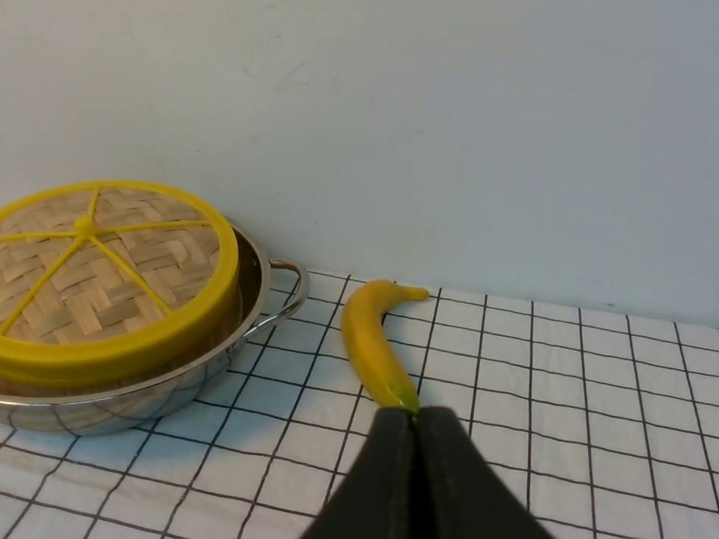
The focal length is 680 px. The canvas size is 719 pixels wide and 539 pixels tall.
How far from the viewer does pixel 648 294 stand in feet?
2.19

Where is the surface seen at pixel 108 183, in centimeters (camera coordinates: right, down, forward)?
(-22.8, -7.8, 63.5)

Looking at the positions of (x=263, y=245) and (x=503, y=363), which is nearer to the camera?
(x=503, y=363)

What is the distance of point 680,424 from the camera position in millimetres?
556

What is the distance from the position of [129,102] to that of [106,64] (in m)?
0.04

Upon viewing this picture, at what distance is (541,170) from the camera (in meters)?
0.61

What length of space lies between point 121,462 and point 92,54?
0.37 meters

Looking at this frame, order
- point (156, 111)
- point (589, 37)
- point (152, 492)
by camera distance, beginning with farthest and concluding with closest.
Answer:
point (156, 111)
point (589, 37)
point (152, 492)

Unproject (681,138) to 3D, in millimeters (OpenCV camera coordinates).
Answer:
(275, -112, 574)

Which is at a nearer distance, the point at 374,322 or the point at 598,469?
the point at 598,469

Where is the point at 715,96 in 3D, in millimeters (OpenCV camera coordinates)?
(291, -142, 548)

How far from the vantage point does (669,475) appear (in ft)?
1.68

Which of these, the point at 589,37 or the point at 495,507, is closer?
the point at 495,507

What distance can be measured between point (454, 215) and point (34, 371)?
0.38 meters

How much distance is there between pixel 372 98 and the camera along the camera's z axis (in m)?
0.61

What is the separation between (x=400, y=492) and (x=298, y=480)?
17.04 inches

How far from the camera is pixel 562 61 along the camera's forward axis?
55.7 centimetres

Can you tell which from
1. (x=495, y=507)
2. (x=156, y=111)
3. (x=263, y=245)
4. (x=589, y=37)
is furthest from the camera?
(x=263, y=245)

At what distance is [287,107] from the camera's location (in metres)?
0.63

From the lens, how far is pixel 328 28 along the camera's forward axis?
1.903 ft

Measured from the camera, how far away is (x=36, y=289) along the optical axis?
51.3cm

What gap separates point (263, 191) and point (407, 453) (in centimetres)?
60.5

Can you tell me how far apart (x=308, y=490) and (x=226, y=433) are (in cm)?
8.5
